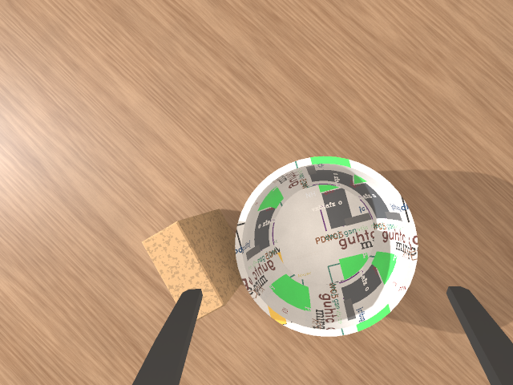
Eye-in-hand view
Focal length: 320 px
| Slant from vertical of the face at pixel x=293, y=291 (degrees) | 24° |
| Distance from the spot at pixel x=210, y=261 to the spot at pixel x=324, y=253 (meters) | 0.09 meters |
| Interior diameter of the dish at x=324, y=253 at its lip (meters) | 0.10 meters |
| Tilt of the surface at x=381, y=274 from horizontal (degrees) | 70° |
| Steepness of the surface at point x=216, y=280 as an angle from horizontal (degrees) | 90° |
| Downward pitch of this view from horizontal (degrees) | 79° |
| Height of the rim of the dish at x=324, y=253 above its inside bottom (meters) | 0.04 meters |
